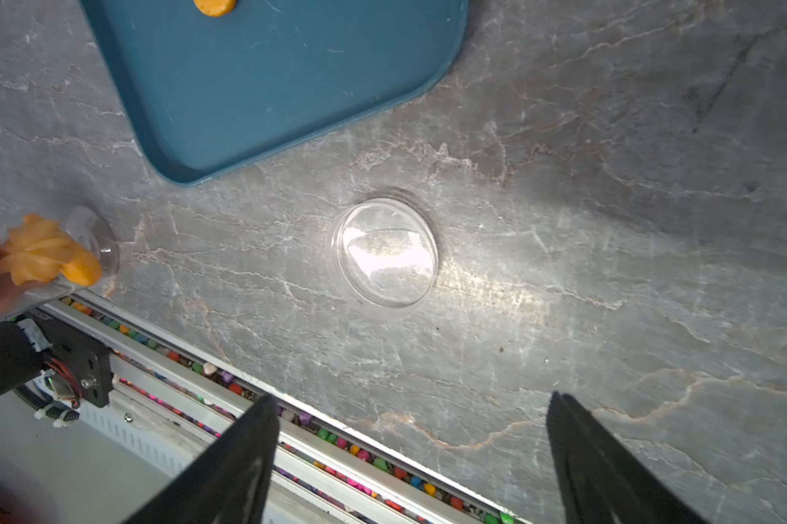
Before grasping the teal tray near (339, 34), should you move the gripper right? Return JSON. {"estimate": false}
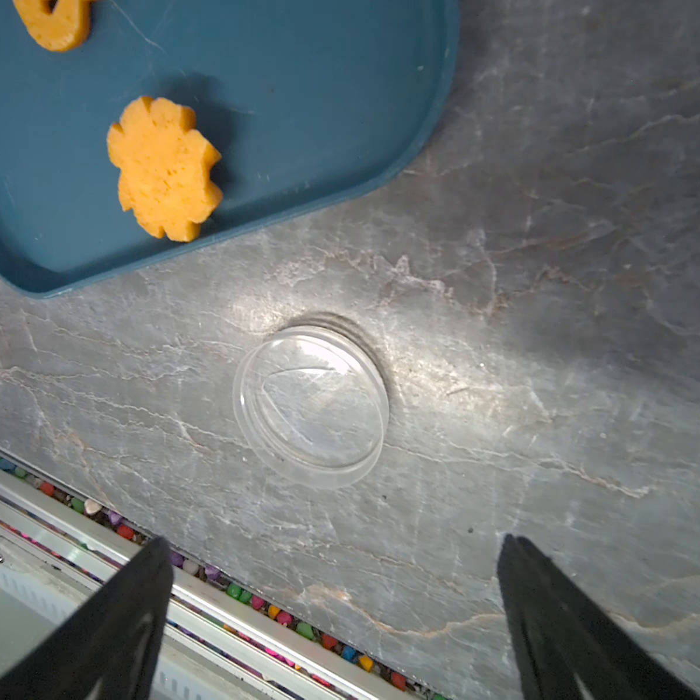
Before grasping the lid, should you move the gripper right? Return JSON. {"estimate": false}
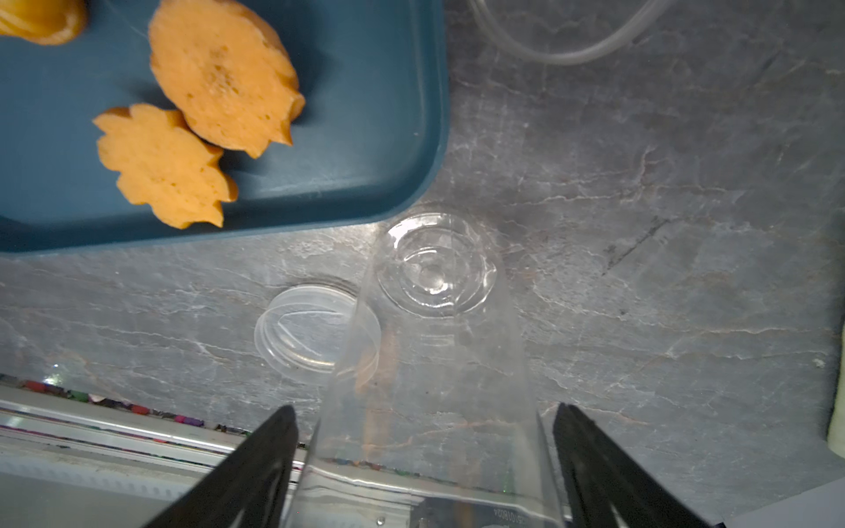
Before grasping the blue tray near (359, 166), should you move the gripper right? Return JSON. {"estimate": false}
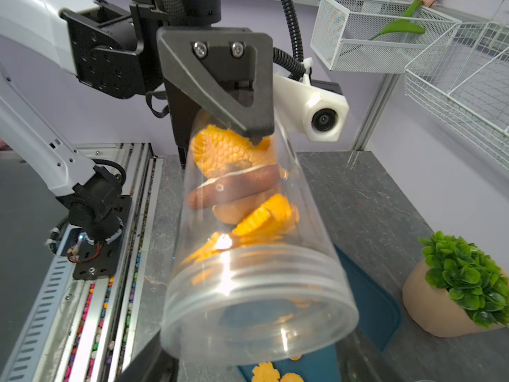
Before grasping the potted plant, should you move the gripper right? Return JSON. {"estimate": true}
